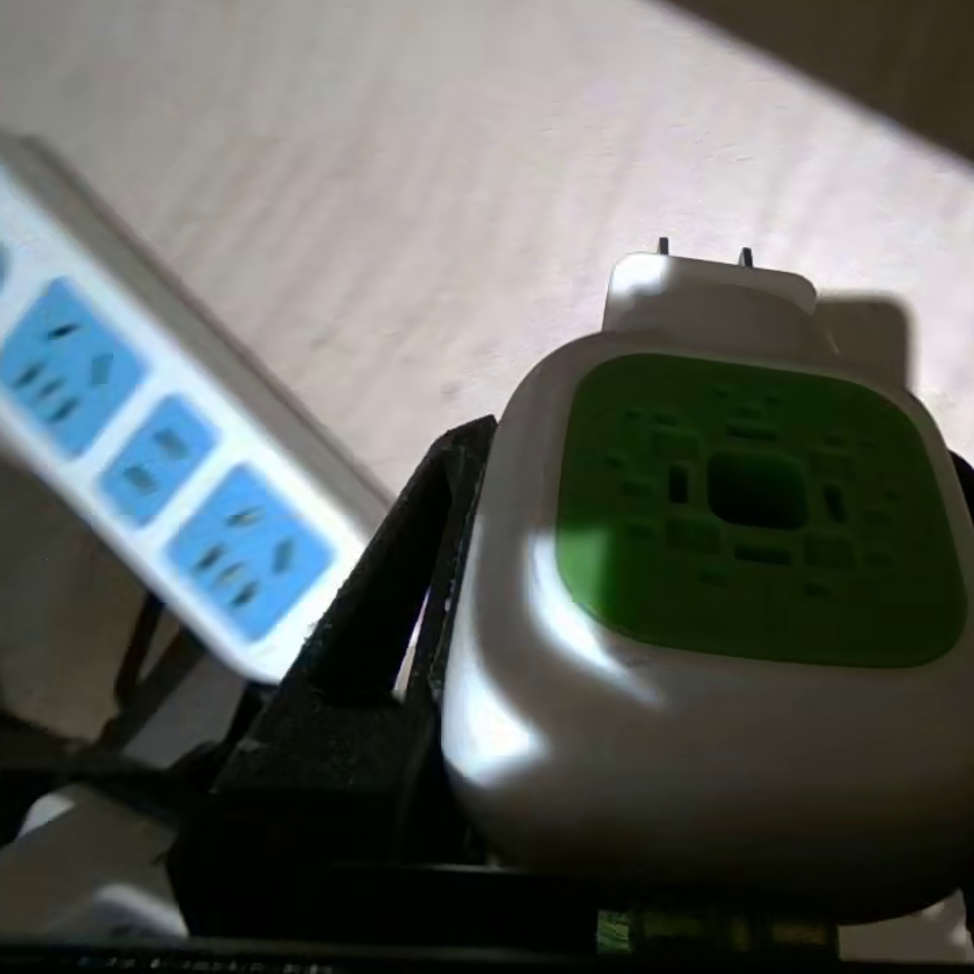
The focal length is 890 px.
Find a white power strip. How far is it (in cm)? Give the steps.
Position in the image: (145, 418)
Edges: (33, 469), (196, 307)
Apparent size = √((196 − 33)² + (469 − 307)²) = 230 px
Physical size ≈ 6.2 cm
Distance = focal length × physical size ÷ apparent size = 890 × 6.2 ÷ 230 = 24.0 cm
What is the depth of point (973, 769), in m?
0.07
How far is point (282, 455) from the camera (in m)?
0.23
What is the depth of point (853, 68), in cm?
22.3
